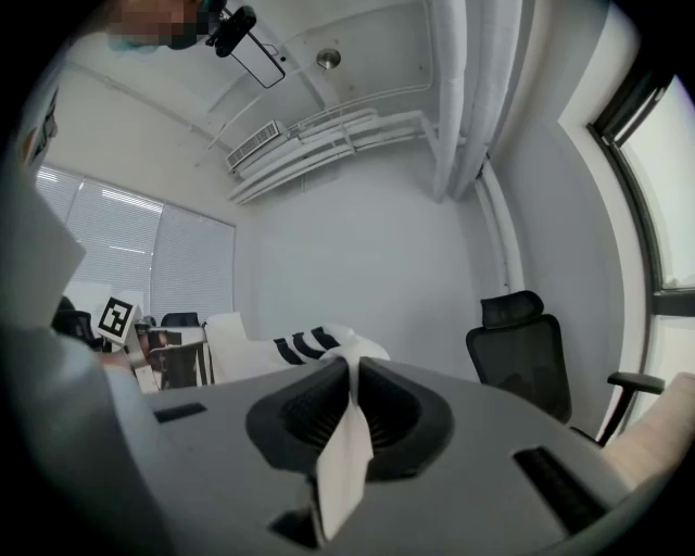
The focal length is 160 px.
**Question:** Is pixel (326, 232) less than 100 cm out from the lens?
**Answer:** No

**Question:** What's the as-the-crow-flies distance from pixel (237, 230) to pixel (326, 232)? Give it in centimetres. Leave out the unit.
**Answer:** 159.7

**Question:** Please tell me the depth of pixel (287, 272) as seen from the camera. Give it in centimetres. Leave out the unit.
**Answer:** 213.4

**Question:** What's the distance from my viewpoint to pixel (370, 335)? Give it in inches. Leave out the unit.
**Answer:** 65.8

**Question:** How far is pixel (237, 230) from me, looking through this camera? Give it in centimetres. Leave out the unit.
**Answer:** 230.3

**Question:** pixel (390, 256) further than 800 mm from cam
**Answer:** Yes

